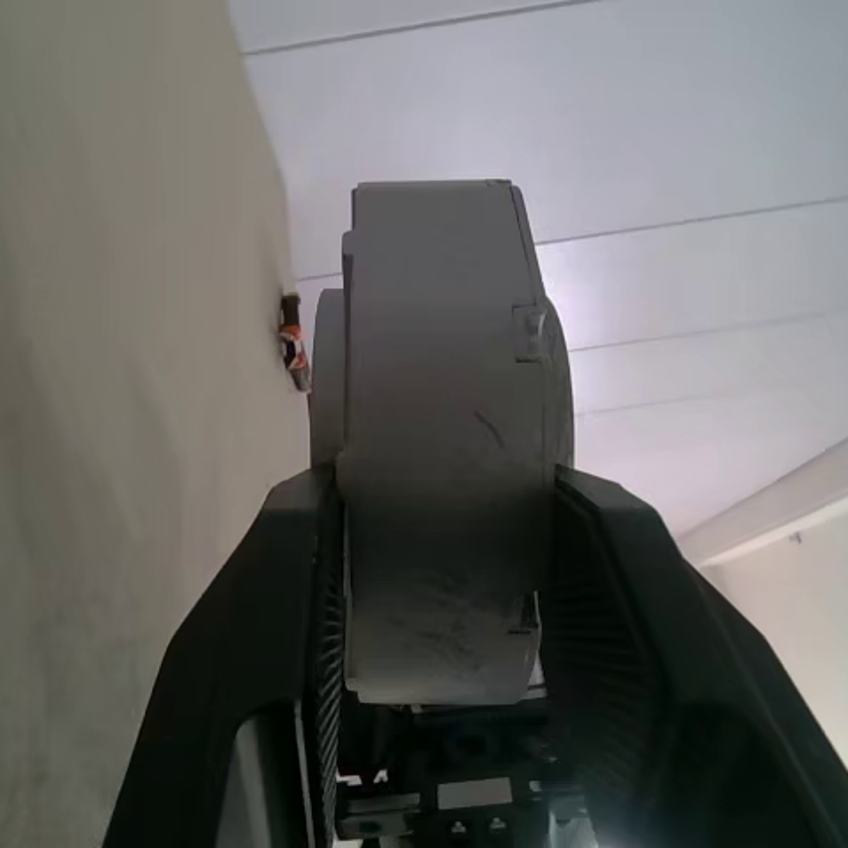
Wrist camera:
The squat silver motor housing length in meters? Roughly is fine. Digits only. 0.08
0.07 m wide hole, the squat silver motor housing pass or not Yes
